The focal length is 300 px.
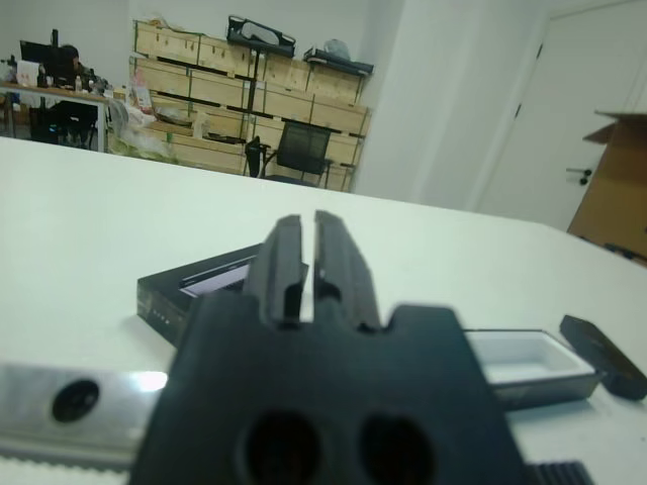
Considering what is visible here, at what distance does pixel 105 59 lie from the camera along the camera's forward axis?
2.88 m

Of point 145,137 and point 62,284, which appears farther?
point 145,137

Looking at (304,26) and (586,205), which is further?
(304,26)

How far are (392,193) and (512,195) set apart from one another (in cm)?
108.0

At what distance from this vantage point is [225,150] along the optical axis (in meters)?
2.81

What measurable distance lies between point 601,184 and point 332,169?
213.5 cm

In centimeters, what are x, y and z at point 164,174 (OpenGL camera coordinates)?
(-25.2, 12.3, -51.9)

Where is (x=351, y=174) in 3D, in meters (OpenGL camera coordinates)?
(0.461, 0.762, -3.224)

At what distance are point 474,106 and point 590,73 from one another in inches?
34.79

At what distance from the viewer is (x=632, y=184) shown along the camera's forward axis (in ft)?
5.36

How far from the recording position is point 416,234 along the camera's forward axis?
49.1 centimetres

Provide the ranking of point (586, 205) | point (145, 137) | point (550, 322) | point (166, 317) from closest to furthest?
point (166, 317)
point (550, 322)
point (586, 205)
point (145, 137)

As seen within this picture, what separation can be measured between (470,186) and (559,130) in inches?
34.13

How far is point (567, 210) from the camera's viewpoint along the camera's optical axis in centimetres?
227.1

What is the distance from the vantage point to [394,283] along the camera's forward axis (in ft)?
1.02

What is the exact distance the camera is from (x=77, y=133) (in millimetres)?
2799

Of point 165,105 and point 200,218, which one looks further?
point 165,105

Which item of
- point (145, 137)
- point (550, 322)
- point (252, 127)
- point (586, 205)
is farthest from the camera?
point (252, 127)

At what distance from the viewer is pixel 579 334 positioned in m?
0.25

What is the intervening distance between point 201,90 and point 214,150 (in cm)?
65.0

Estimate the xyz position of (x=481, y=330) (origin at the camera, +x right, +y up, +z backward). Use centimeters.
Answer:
(12.3, -6.1, -21.1)

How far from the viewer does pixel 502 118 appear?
294.6 centimetres

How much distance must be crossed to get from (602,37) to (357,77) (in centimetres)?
201.6
